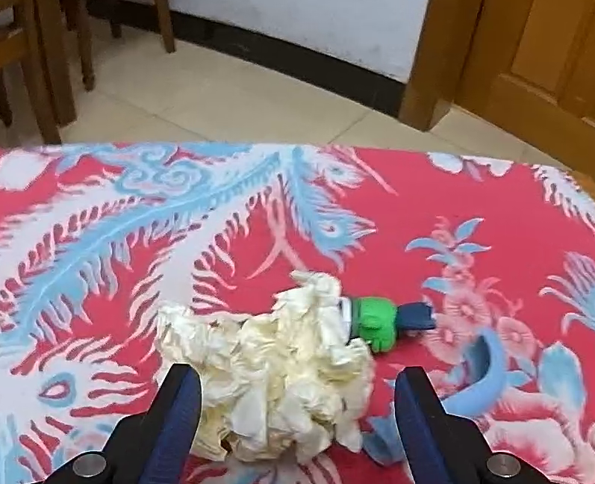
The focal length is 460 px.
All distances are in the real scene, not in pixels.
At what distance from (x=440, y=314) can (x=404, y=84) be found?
50.42 inches

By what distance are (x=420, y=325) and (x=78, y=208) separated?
17.6 cm

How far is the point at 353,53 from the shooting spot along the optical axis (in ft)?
4.522

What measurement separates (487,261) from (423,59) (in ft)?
3.863

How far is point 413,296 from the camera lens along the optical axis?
8.00 inches

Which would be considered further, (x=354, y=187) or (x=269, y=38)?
(x=269, y=38)

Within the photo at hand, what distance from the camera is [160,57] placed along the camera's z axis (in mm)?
1603

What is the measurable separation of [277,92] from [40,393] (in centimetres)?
142.7

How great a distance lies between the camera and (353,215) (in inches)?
9.36

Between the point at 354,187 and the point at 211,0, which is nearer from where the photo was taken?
the point at 354,187

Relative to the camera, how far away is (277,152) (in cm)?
26.8

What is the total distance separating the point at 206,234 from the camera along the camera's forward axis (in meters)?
0.217

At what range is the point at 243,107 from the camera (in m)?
1.387

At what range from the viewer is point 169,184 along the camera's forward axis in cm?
24.0

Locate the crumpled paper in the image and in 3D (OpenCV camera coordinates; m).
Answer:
(281, 381), at (-0.004, 0.039, 0.126)

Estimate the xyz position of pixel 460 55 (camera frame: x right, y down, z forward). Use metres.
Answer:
(0.515, -0.596, 1.321)

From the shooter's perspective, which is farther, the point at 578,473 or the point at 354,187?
the point at 354,187

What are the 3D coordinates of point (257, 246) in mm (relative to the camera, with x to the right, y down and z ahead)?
(-19, 2, 215)
